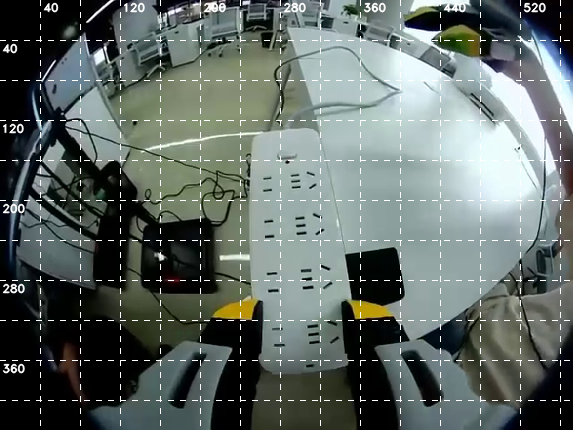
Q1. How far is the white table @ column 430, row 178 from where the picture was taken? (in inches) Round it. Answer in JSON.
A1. {"estimate_in": 8}

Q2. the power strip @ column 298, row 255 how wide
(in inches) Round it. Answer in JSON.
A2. {"estimate_in": 3}

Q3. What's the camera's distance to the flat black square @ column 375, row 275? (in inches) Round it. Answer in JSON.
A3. {"estimate_in": 6}

